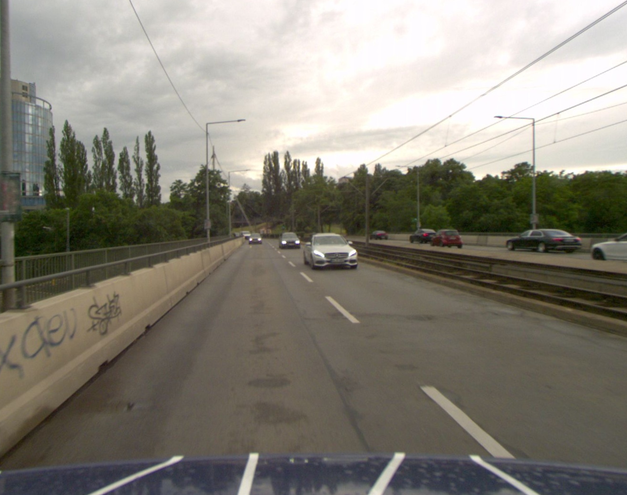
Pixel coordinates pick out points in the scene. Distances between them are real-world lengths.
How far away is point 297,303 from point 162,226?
63.2 metres

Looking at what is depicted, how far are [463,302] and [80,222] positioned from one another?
7546 cm

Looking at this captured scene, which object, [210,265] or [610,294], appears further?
[210,265]

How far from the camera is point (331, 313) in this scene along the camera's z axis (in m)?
9.40

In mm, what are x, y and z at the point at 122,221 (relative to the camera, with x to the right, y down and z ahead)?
(-32593, -4311, 68688)

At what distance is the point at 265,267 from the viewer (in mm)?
21588

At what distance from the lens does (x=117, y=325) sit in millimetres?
5422

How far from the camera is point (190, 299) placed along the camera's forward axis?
10.7 m

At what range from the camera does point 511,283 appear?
15.4 meters

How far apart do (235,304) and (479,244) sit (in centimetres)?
3754

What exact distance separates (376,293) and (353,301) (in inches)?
64.1

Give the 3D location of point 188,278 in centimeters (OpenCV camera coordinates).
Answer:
(-347, 86, 1137)

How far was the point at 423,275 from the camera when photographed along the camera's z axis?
17160mm

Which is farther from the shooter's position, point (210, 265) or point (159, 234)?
point (159, 234)

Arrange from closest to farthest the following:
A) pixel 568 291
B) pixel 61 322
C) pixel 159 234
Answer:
pixel 61 322 → pixel 568 291 → pixel 159 234

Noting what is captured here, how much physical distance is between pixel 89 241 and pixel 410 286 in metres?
71.5

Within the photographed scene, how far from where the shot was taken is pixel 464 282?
49.5ft

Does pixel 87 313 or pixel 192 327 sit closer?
pixel 87 313

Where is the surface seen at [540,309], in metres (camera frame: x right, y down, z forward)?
(4.77, 1.33, 10.15)

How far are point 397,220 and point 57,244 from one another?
196ft

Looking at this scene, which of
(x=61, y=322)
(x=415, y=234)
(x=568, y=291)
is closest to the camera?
(x=61, y=322)

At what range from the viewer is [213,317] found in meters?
8.41

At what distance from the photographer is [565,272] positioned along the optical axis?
19206 millimetres
